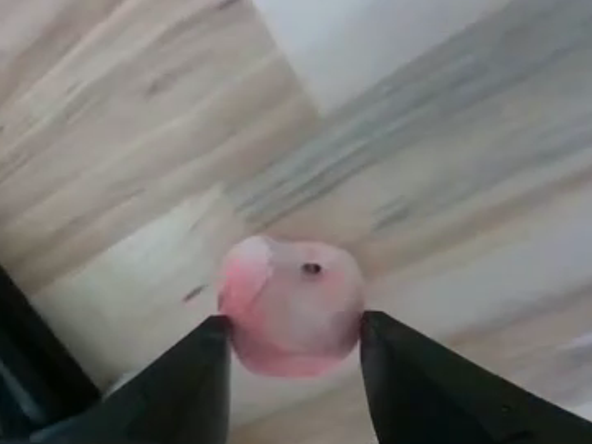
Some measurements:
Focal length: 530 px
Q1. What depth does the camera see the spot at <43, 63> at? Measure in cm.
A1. 12.5cm

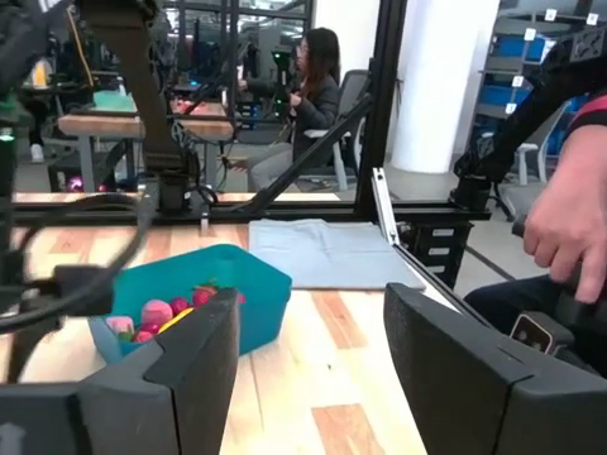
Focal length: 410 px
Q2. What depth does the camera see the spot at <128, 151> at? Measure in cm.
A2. 273.1cm

